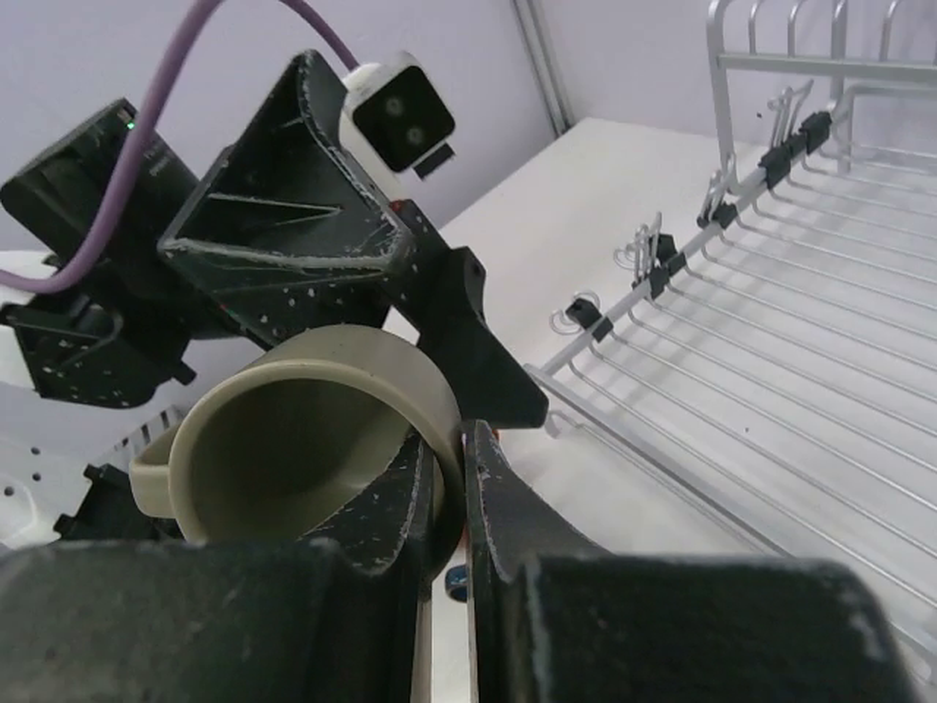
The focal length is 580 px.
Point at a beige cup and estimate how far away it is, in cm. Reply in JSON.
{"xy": [290, 435], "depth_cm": 16.6}
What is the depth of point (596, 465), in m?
0.467
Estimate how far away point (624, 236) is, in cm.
65.1
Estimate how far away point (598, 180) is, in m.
0.750
